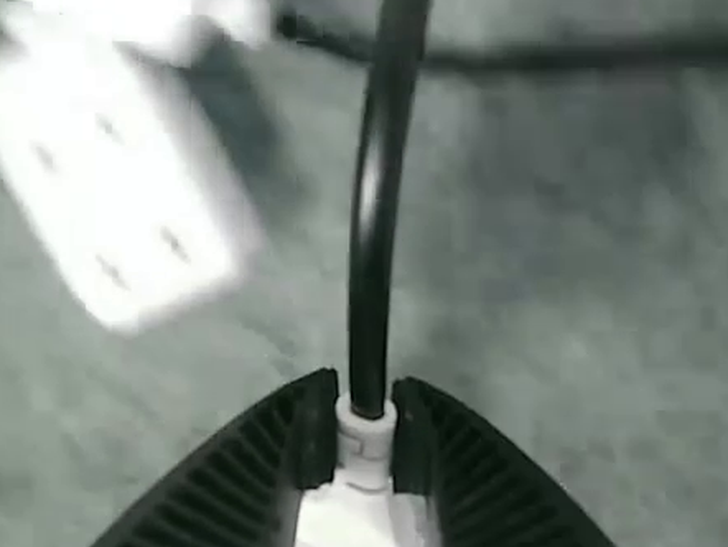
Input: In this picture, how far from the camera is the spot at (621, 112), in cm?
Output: 13.1 cm
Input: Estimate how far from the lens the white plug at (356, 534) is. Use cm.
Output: 13.4 cm
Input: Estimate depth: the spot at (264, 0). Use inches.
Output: 4.7 in
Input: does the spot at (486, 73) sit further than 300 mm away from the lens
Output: no
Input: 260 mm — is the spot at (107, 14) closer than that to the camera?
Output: yes
